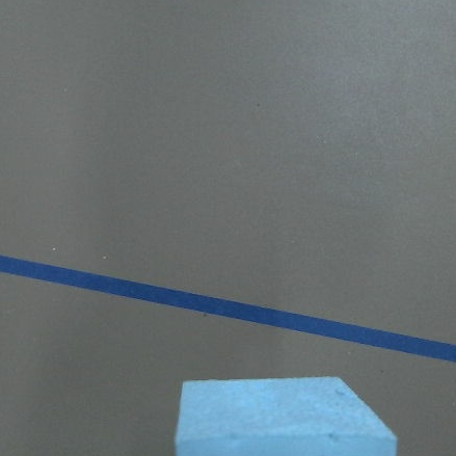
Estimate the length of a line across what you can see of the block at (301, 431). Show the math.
Real span ≈ 5.5 cm
Endpoints: (177, 431), (390, 431)
Span in pixels = 390 - 177 = 213 px
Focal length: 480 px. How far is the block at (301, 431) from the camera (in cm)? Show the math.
Distance = focal length * real span / span in pixels = 480 * 5.5 / 213 = 12.4 cm
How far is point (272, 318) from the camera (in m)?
0.29
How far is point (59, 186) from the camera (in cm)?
30.3
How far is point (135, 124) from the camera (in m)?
0.30
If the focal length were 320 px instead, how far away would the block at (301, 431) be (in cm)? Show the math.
Distance = focal length * real span / span in pixels = 320 * 5.5 / 213 = 8.3 cm
